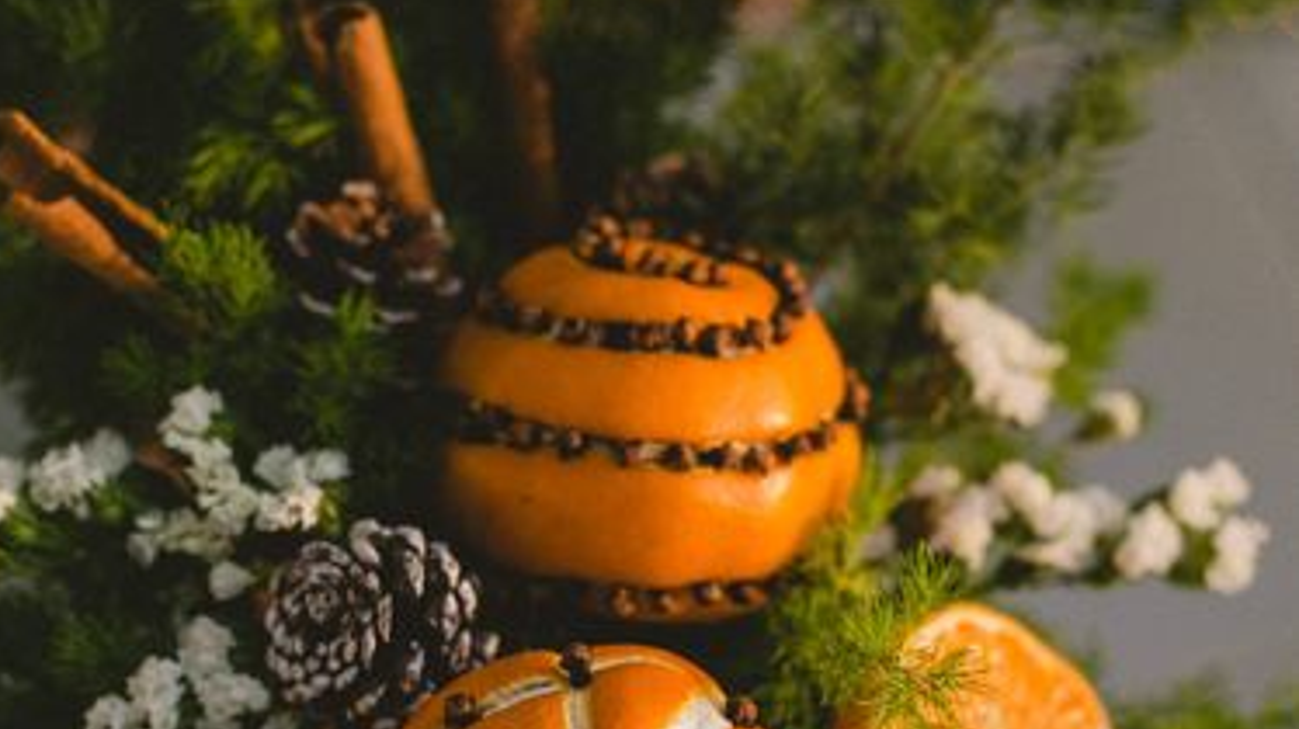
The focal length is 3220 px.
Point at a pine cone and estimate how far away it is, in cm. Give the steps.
Pixel: (369, 626)
Endpoints: (272, 682), (470, 574)
Size in pixels = √((470 - 272)² + (682 - 574)²) = 226 px
Real size ≈ 3.6 cm
Distance from the camera = focal length × real size / size in pixels = 3220 × 3.6 / 226 = 51.3 cm
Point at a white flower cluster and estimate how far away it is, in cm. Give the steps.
Pixel: (1095, 525)
Endpoints: (915, 505), (1269, 536)
Size in pixels = √((1269 - 915)² + (536 - 505)²) = 355 px
Real size ≈ 6.4 cm
Distance from the camera = focal length × real size / size in pixels = 3220 × 6.4 / 355 = 58.1 cm
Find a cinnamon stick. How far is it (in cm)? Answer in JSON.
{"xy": [526, 71], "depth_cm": 56.5}
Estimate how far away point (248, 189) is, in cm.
55.4
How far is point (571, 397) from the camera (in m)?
0.528
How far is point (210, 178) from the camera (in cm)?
54.5
